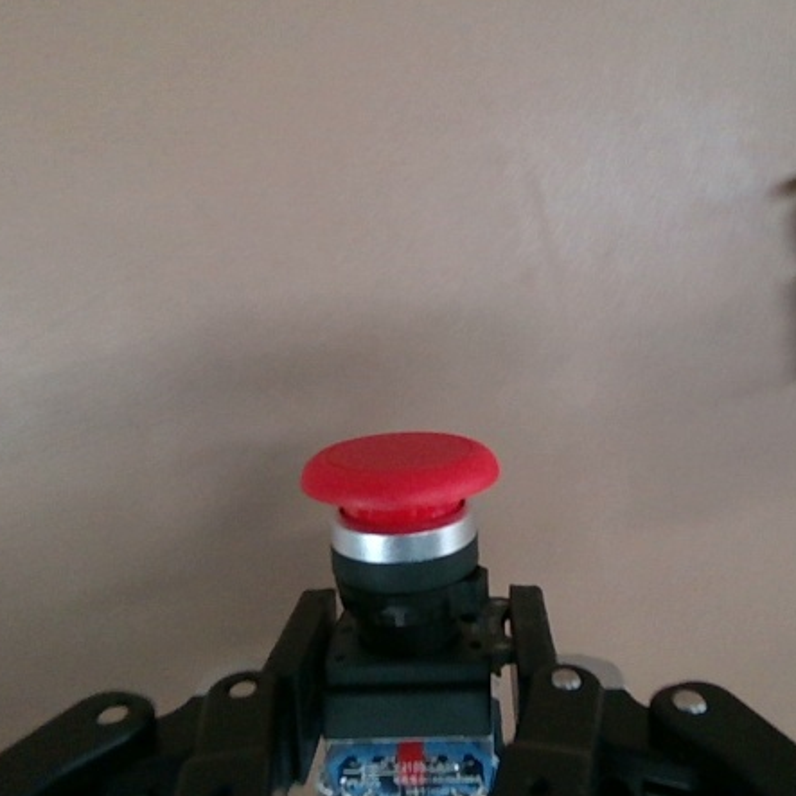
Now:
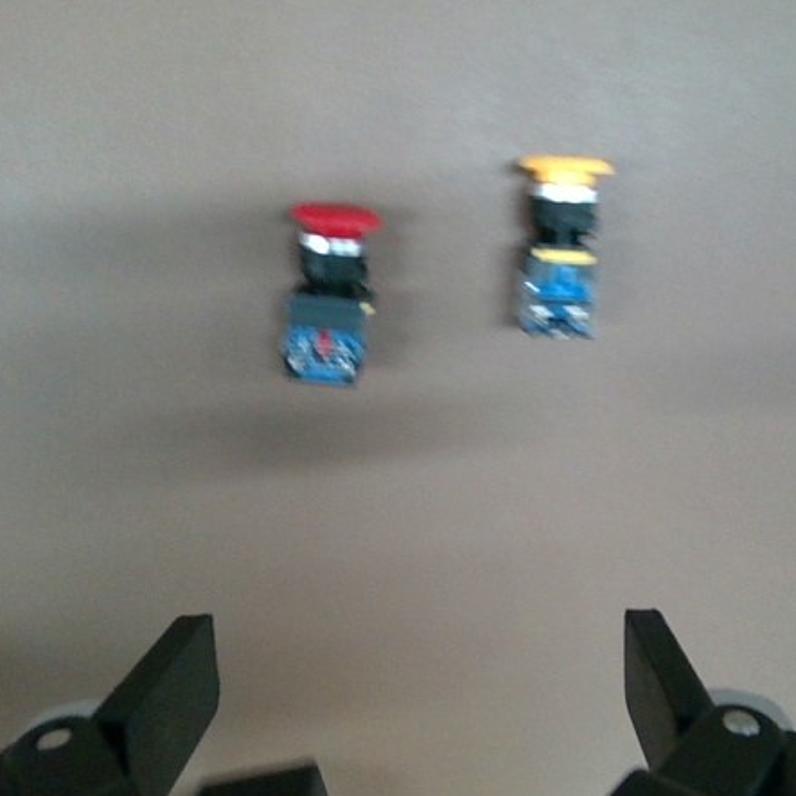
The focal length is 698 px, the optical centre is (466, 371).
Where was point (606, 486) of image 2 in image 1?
out of view
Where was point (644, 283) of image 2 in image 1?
out of view
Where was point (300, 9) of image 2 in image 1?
[521, 58]
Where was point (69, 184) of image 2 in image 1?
[280, 305]
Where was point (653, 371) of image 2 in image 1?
out of view
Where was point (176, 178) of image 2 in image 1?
[402, 275]
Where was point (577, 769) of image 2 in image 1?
out of view
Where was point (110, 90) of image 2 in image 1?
[317, 190]
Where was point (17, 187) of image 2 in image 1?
[222, 320]
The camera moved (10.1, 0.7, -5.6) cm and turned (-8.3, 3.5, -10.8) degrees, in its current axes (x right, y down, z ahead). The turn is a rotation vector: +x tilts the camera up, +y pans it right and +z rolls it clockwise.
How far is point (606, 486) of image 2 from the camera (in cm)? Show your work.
Match in image 1: out of view, so can't triangulate
Depth ~ 36.7 cm
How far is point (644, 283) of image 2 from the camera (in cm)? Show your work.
Match in image 1: out of view, so can't triangulate
Depth ~ 33.8 cm
